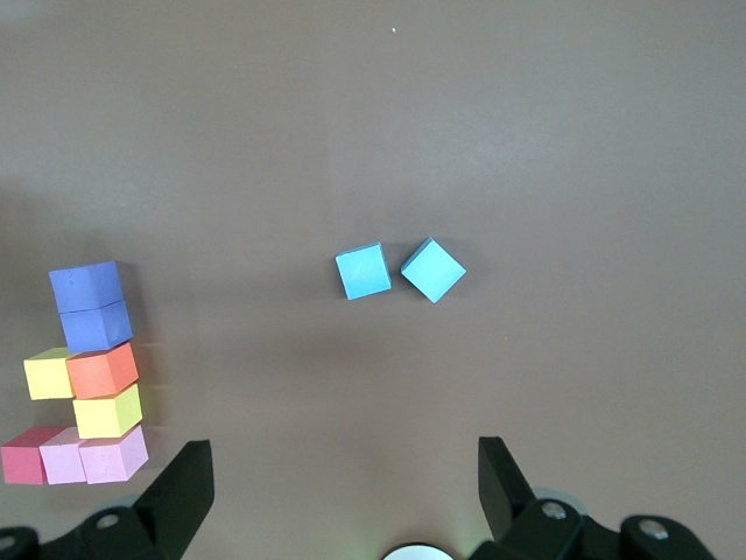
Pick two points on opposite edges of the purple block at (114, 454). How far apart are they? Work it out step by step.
Real span ≈ 6.7 cm
Edge pixels: (110, 439), (122, 481)
Span in the image = √((122 − 110)² + (481 − 439)²) = 44 px
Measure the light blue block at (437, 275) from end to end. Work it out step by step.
Real span ≈ 6.4 cm
Edge pixels: (414, 254), (450, 287)
Span in the image = √((450 − 414)² + (287 − 254)²) = 49 px
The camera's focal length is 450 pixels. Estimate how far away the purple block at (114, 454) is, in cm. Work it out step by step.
Depth = focal length × real span ÷ span in the image = 450 × 6.7 ÷ 44 = 68.5 cm
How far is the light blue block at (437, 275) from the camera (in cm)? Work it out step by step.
Depth = focal length × real span ÷ span in the image = 450 × 6.4 ÷ 49 = 58.8 cm
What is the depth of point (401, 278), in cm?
65.0
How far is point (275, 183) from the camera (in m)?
0.64
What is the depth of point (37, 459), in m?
0.66
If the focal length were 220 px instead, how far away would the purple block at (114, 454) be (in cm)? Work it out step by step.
Depth = focal length × real span ÷ span in the image = 220 × 6.7 ÷ 44 = 33.5 cm
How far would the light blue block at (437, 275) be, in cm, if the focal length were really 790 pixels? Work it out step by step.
Depth = focal length × real span ÷ span in the image = 790 × 6.4 ÷ 49 = 103.2 cm
